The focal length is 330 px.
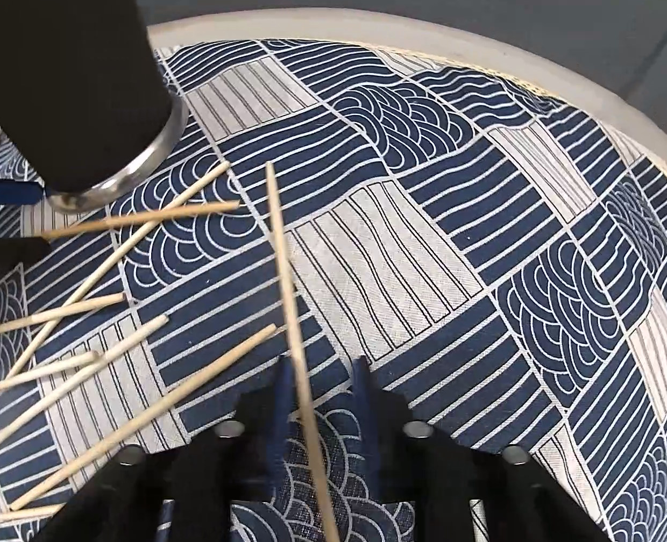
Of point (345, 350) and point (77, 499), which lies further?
point (345, 350)

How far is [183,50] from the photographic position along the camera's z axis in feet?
0.750

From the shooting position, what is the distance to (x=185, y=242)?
0.491 ft

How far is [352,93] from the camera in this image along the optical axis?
0.198 metres

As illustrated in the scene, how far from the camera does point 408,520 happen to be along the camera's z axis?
0.334 ft

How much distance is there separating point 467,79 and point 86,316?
29.8 centimetres

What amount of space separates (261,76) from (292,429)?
225 mm

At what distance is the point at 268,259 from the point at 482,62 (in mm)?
289

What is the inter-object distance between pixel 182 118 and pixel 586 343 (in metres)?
0.274

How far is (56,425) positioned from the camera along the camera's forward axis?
106 millimetres

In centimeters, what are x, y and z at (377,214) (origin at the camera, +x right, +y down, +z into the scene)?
(2.1, -2.8, 15.9)

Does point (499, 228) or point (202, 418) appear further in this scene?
point (499, 228)

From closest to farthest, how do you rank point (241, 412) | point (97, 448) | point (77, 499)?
point (77, 499), point (241, 412), point (97, 448)

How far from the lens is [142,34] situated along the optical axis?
0.119 metres

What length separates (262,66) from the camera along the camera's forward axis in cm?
21.1

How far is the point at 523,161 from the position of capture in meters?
0.179

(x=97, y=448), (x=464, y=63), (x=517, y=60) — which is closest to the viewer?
(x=97, y=448)

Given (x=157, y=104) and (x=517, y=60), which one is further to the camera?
(x=517, y=60)

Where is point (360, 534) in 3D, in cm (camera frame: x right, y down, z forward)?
(1.2, 10.3, 9.9)

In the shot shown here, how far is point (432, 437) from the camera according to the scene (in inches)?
2.91

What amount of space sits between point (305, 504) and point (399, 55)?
0.301 metres

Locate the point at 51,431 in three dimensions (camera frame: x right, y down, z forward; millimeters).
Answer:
(-140, 78, 104)

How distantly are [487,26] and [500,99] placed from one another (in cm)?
12.7
